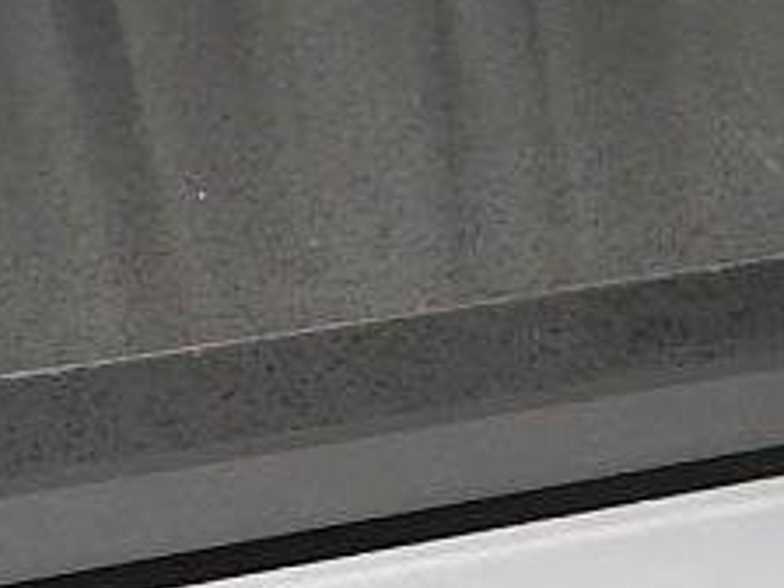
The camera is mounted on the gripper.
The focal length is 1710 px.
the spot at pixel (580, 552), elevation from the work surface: 0.0 cm
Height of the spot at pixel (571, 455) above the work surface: 2.2 cm
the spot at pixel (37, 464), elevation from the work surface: 5.9 cm
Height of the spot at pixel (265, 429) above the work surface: 5.8 cm
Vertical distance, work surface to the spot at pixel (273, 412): 6.5 cm
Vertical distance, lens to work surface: 34.0 cm
